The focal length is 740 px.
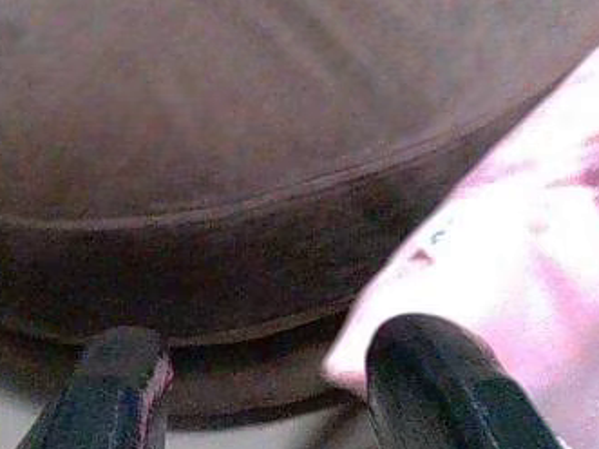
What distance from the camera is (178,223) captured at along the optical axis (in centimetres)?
39.0

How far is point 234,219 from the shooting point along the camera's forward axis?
15.48 inches

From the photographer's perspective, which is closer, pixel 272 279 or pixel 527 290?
pixel 527 290

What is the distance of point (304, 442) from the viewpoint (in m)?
0.653

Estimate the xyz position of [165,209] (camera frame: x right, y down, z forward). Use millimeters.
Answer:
(-71, -8, 386)

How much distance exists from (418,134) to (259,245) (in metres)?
0.103

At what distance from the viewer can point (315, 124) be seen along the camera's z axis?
0.392 metres

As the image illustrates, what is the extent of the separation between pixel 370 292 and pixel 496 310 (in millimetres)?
61

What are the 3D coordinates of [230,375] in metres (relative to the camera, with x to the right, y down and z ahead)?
(-0.053, 0.115, 0.551)

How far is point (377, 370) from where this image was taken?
0.319 ft

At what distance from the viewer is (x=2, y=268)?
43.3cm

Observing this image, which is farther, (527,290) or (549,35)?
(549,35)

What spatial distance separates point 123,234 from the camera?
1.289 feet

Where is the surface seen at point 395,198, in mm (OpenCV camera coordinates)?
(52, -14, 420)

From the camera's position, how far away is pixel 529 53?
42.2 centimetres

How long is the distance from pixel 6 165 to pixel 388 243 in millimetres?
227

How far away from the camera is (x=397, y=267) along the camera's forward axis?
376 mm

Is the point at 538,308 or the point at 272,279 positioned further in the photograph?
the point at 272,279

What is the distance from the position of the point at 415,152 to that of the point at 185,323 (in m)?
0.178

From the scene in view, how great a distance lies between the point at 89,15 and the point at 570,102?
272mm

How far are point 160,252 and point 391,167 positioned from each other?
5.27 inches
